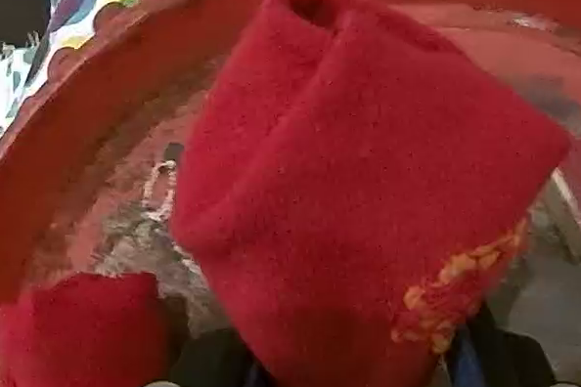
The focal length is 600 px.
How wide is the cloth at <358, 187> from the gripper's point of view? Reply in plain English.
For the cloth at <358, 187>, the width is 2.0 inches.
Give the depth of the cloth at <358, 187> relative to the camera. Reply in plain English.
The depth of the cloth at <358, 187> is 3.1 inches.
